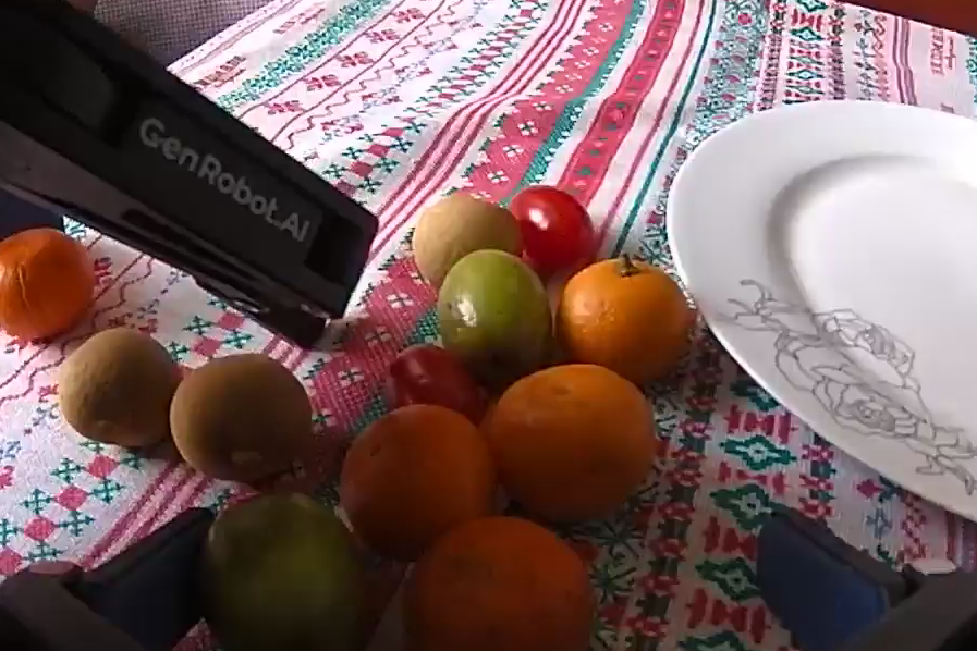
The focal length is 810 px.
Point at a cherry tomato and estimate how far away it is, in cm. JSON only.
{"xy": [427, 375], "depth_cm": 17.3}
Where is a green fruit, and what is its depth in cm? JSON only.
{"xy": [493, 316], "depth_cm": 17.9}
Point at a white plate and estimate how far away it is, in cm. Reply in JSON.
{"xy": [941, 291], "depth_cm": 20.9}
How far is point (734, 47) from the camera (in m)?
0.346
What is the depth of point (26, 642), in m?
0.072
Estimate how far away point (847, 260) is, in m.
0.220
